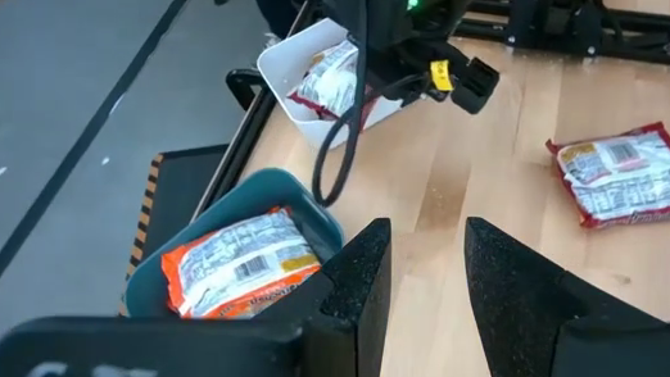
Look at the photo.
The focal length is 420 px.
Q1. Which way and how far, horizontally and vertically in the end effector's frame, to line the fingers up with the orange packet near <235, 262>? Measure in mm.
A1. It's 157 millimetres to the left and 172 millimetres down in the gripper's frame.

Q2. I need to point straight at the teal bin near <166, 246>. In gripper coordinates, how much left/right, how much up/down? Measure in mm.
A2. The alignment correction needed for the teal bin near <166, 246> in the tool frame is 241 millimetres to the left and 175 millimetres down.

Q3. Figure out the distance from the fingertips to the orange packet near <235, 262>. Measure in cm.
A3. The gap is 33.7 centimetres.

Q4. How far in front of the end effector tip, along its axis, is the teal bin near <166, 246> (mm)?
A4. Around 275 millimetres forward.

